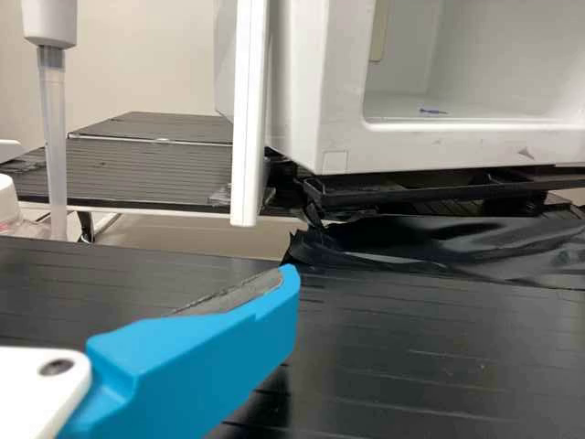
The surface at [380, 37] has a depth from the camera of 20.3 inches.
The surface at [362, 375] has a depth from the camera of 7.2 inches.
The surface at [35, 213] has a depth from the camera of 13.4 inches.
The surface at [154, 197] has a depth from the camera of 15.3 inches.
The surface at [337, 24] has a depth from the camera of 10.0 inches.
